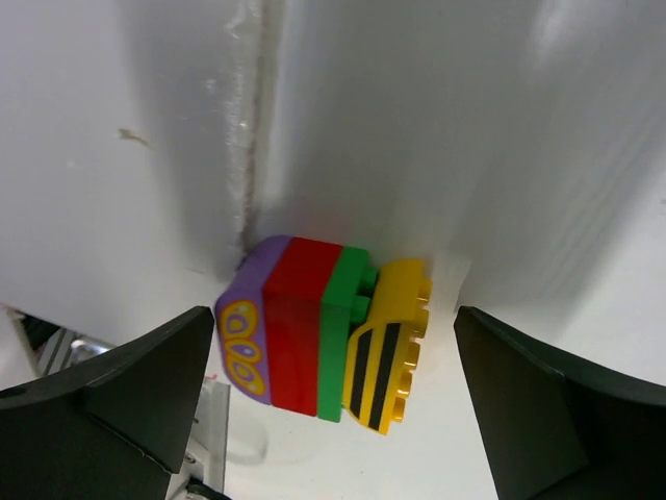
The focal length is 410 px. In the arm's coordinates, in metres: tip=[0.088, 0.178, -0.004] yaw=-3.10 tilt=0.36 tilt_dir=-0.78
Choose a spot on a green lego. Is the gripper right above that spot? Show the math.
Green lego: pixel (346, 302)
Spot straight below the gripper: (332, 314)
Offset right in the picture ≈ 0.009 m
Offset up in the picture ≈ 0.025 m
Picture right, in the arm's axes = (cos(yaw), sin(yaw)) = (cos(-3.10), sin(-3.10)) = (-0.999, -0.042)
Picture up, in the arm's axes = (-sin(yaw), cos(yaw)) = (0.042, -0.999)
Move = offset right × picture right + offset up × picture up = 0.009 × (-0.999, -0.042) + 0.025 × (0.042, -0.999) = (-0.008, -0.025) m
Target = tip + move = (0.088, 0.178) + (-0.008, -0.025) = (0.080, 0.153) m
Distance to move = √((-0.008)² + (-0.025)²) = 0.026 m
Lined up (within 0.02 m)? 0.026 ≥ 0.02, so no
